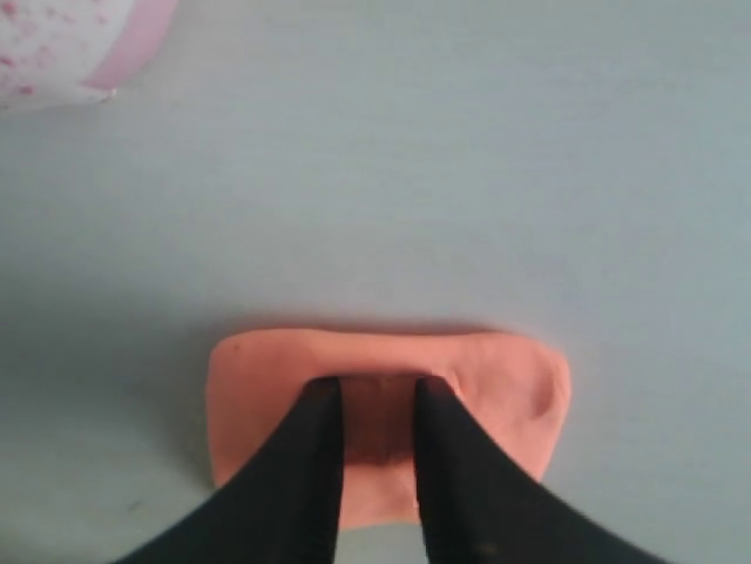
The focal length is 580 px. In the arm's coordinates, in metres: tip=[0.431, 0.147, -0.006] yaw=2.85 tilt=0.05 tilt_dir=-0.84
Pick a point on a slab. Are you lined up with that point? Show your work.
Slab: at (499, 378)
Spot straight below the gripper: (381, 418)
Error right in the image ~ 0.025 m
Error up in the image ~ 0.008 m
Image right, in the arm's axes = (cos(yaw), sin(yaw)) = (cos(2.85), sin(2.85)) = (-0.958, 0.287)
Image up, in the arm's axes = (-sin(yaw), cos(yaw)) = (-0.287, -0.958)
Move = error right * image right + error up * image up = 0.025 * (-0.958, 0.287) + 0.008 * (-0.287, -0.958) = (-0.026, 0.000) m
Target = tip + move = (0.431, 0.147) + (-0.026, 0.000) = (0.405, 0.147) m
Distance to move = sqrt((-0.026)**2 + 0.000**2) = 0.026 m
Lined up (within 0.02 m)? 0.026 >= 0.02, so no
